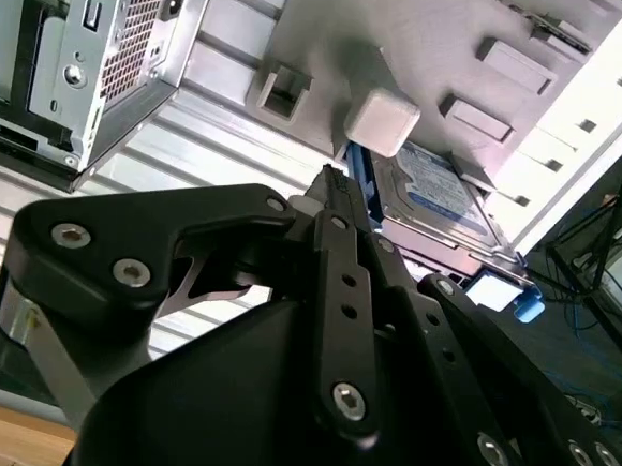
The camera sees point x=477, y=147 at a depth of 0.348 m.
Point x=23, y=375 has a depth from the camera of 0.082 m.
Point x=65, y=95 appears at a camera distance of 0.172 m.
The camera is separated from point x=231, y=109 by 0.346 m.
